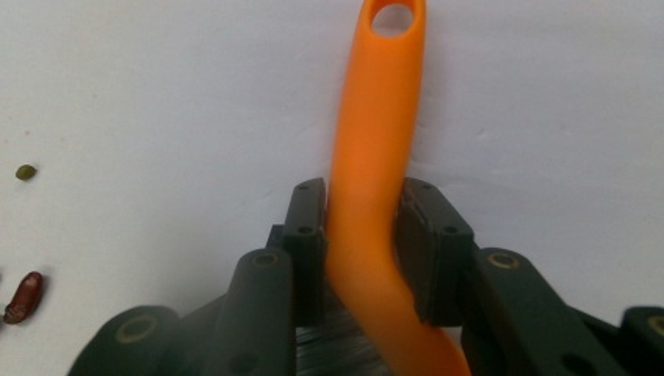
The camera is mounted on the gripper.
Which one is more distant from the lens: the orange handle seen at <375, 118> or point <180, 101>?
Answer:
point <180, 101>
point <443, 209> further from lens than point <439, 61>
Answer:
no
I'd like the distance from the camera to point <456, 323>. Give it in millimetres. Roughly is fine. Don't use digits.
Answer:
seventy-four millimetres
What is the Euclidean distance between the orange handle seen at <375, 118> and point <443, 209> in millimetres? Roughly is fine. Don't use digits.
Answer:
twenty-eight millimetres
